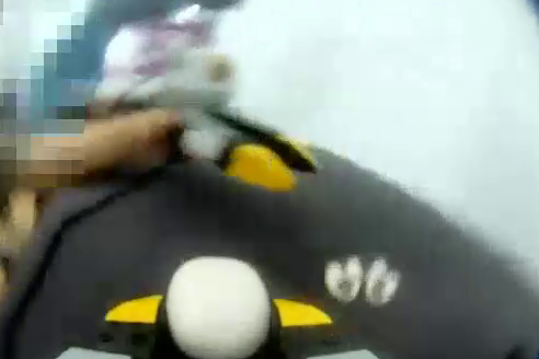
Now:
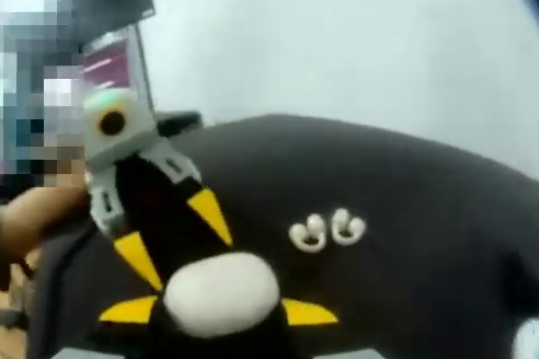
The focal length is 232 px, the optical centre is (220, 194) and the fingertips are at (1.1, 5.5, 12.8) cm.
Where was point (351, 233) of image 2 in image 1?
[381, 292]
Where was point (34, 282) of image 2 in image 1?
[38, 229]
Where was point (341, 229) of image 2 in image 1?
[374, 286]
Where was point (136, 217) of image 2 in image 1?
[176, 194]
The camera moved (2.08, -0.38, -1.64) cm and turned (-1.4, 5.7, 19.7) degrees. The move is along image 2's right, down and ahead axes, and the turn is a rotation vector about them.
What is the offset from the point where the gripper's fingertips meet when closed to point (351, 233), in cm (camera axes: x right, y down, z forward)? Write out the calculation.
Match in image 1: (381, 292)
Lens distortion: too large to triangulate
Estimated depth ≈ 15.8 cm
Right of the camera ≈ 10.2 cm
Down from the camera ≈ 3.0 cm
Offset = (right, down, depth) - fingertips = (10.2, 3.0, 15.8) - (1.1, 5.5, 12.8) = (9.1, -2.5, 3.0) cm
Would the fingertips close on that exact spot? no
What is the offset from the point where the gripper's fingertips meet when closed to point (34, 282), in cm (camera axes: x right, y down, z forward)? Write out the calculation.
Match in image 1: (38, 229)
Lens distortion: too large to triangulate
Estimated depth ≈ 16.4 cm
Right of the camera ≈ -18.6 cm
Down from the camera ≈ 8.8 cm
Offset = (right, down, depth) - fingertips = (-18.6, 8.8, 16.4) - (1.1, 5.5, 12.8) = (-19.7, 3.3, 3.6) cm
Would the fingertips close on that exact spot? no
